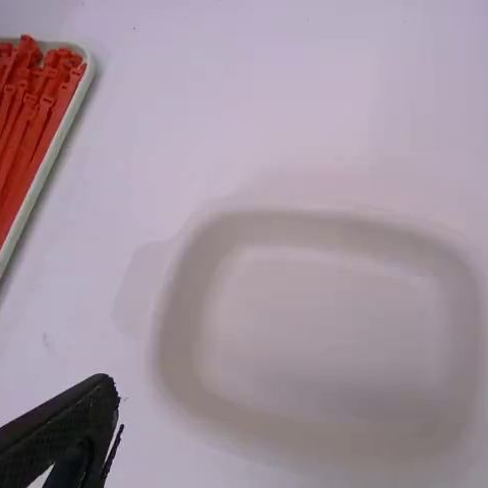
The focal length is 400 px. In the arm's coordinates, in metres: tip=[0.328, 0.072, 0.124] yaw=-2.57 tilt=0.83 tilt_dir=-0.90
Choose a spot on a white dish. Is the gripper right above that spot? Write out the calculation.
White dish: pixel (323, 227)
Where the gripper would land: (335, 400)
Error right in the picture ≈ -0.004 m
Error up in the picture ≈ 0.105 m
Picture right, in the arm's axes = (cos(yaw), sin(yaw)) = (cos(-2.57), sin(-2.57)) = (-0.841, -0.541)
Picture up, in the arm's axes = (-sin(yaw), cos(yaw)) = (0.541, -0.841)
Move = error right × picture right + error up × picture up = -0.004 × (-0.841, -0.541) + 0.105 × (0.541, -0.841) = (0.060, -0.086) m
Goal = tip + move = (0.328, 0.072) + (0.060, -0.086) = (0.388, -0.014) m
Length of the move = √(0.060² + (-0.086)²) = 0.105 m
Lined up (within 0.02 m)? 0.105 ≥ 0.02, so no
